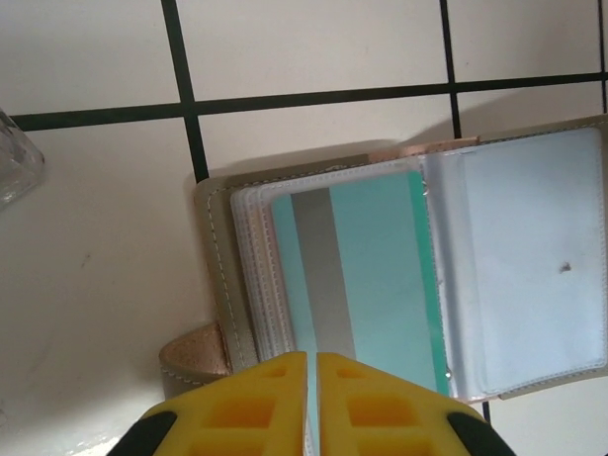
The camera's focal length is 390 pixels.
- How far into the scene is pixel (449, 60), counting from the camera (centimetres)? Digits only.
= 14.7
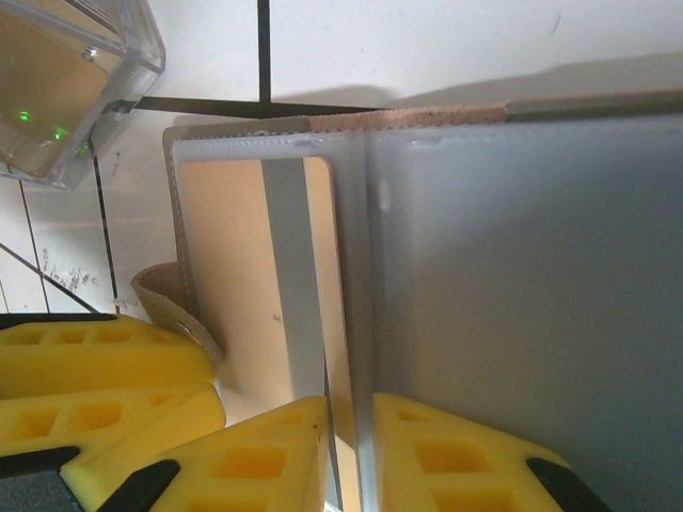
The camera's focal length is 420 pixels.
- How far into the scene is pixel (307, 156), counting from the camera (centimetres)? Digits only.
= 8.0
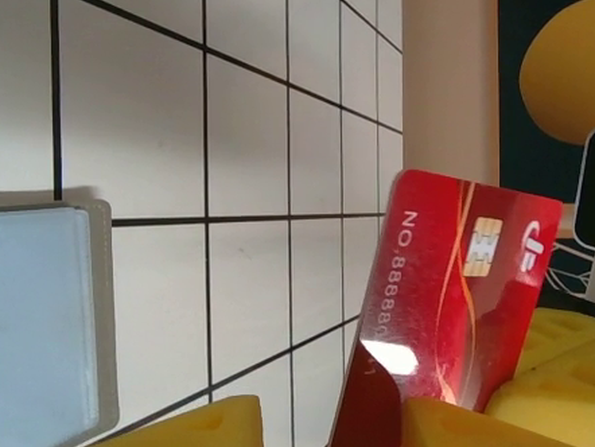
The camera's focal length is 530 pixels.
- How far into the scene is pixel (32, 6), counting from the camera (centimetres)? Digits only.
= 21.6
